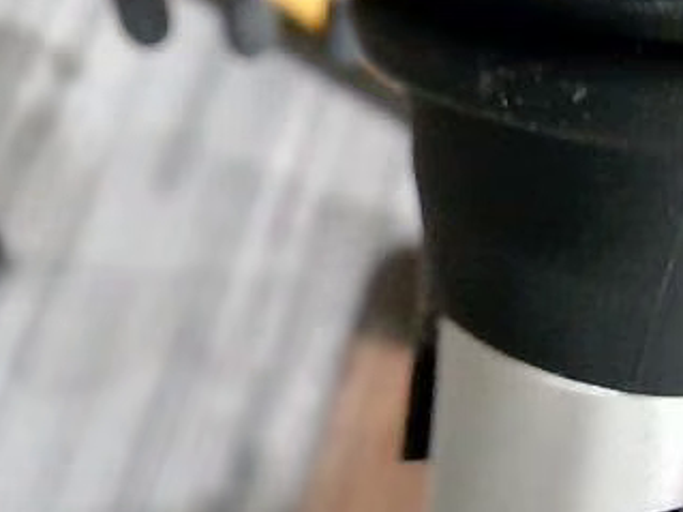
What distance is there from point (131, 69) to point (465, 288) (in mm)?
566

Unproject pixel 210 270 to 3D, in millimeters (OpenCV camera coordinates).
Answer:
(-130, 14, 638)

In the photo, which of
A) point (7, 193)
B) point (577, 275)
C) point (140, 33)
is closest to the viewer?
point (577, 275)

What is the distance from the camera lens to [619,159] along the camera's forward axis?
0.069m

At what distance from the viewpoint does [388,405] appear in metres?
0.659

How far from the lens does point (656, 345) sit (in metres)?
0.077

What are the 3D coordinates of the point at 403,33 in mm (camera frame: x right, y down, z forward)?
(7, -25, 71)

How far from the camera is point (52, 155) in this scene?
54.0 cm

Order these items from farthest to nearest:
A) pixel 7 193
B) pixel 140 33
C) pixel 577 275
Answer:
pixel 7 193, pixel 140 33, pixel 577 275

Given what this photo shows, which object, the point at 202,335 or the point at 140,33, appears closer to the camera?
the point at 140,33

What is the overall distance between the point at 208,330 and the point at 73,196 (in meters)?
0.186

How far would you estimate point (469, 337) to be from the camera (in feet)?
0.292

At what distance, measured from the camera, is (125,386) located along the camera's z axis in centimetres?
59.2

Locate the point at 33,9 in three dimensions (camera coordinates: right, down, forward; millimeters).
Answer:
(-270, -216, 524)

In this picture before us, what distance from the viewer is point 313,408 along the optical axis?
715 millimetres

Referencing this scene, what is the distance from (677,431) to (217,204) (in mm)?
583

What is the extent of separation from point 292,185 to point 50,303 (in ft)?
0.893

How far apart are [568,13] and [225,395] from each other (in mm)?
627

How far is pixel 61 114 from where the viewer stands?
0.543 m

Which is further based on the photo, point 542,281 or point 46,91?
point 46,91

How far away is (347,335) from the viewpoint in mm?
740

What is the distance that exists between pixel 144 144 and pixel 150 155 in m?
0.012

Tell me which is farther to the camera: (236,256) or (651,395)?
(236,256)
